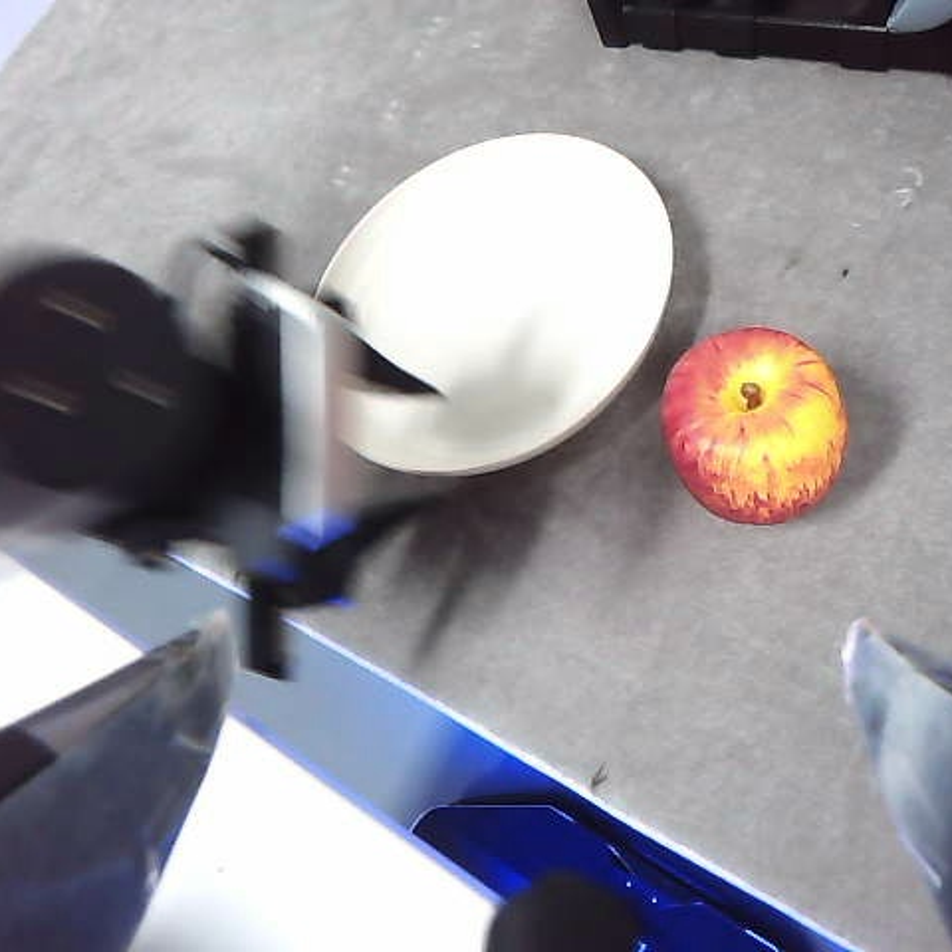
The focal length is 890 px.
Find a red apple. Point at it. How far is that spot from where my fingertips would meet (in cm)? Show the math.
Where the fingertips would meet: pixel (546, 645), depth ≈ 13.4 cm
Red apple: pixel (754, 421), depth ≈ 32.3 cm
Forward = object depth − fingertip depth = 32.3 − 13.4 = 18.9 cm
Right of the fingertips ≈ 7.5 cm
Down from the fingertips ≈ -4.5 cm
Distance = √(forward² + right² + down²) = √(18.9² + 7.5² + (-4.5)²) = 20.8 cm
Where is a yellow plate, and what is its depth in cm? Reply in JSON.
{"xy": [514, 260], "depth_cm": 48.4}
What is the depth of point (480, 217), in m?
0.508
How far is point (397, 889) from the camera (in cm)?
35.9
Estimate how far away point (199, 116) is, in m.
0.648
